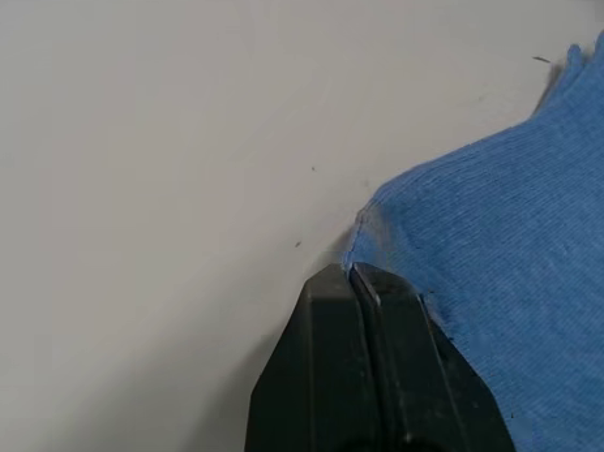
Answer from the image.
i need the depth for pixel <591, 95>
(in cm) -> 16.7
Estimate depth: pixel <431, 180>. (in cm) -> 12.5
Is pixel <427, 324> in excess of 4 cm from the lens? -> yep
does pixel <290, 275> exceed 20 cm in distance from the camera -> nope
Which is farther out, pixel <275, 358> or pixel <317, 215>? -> pixel <317, 215>
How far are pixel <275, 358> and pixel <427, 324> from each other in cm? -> 2.1
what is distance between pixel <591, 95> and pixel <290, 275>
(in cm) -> 11.7
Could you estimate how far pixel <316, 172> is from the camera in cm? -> 15.4
